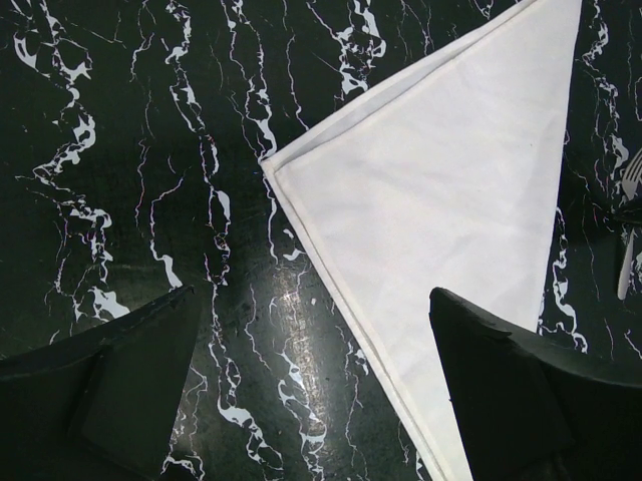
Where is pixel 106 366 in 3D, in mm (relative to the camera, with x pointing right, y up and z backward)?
(-45, -26, -82)

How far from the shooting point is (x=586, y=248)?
47.1 centimetres

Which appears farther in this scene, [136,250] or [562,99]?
[562,99]

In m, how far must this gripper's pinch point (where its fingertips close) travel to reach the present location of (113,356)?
0.08

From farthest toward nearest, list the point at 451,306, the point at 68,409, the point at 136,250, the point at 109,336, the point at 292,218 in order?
the point at 292,218
the point at 136,250
the point at 451,306
the point at 109,336
the point at 68,409

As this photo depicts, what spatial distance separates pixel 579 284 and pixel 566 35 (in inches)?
11.90

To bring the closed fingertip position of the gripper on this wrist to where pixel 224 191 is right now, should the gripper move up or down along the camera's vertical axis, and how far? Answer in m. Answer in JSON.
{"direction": "up", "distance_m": 0.066}

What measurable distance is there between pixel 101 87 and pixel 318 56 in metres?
0.20

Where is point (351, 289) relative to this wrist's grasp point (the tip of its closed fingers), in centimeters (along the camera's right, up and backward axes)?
(3.0, -2.4, -23.1)

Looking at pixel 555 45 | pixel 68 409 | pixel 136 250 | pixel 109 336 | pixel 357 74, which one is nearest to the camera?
pixel 68 409

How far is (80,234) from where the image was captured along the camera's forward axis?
12.49 inches

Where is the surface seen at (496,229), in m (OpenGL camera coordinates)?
(0.192, 0.016, -0.431)

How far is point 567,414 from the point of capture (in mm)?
68

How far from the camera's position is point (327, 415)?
0.37 meters

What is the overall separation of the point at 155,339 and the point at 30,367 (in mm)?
39

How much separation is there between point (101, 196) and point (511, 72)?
0.45m

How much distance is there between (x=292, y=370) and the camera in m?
0.36

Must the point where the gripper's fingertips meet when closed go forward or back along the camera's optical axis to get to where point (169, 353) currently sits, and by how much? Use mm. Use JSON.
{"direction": "back", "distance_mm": 33}

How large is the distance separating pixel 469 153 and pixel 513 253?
0.398ft

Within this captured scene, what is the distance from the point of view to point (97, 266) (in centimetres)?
32.0

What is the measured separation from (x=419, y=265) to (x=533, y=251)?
148 millimetres

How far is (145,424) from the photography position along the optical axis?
101mm

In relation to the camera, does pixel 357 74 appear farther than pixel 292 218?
Yes

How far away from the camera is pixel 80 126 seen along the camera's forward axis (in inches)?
12.61

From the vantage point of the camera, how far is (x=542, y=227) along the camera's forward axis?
0.45m

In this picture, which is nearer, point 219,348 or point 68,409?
point 68,409

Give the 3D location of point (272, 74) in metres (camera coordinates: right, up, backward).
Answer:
(-0.047, 0.160, -0.368)
